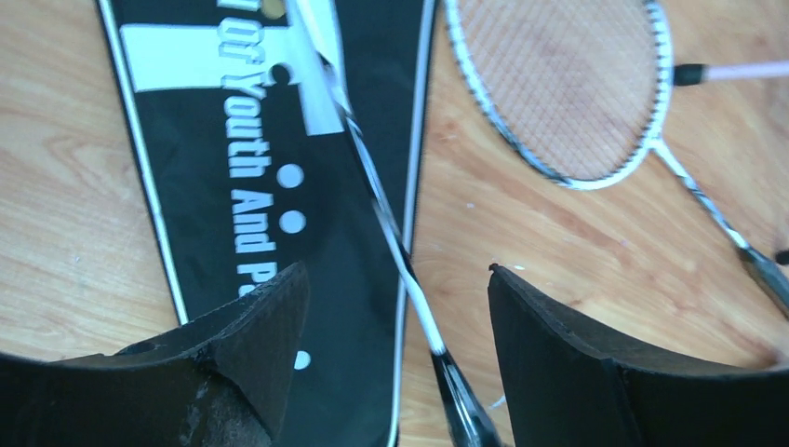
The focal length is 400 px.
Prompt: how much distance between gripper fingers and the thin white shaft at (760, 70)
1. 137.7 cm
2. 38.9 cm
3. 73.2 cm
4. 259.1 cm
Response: 2

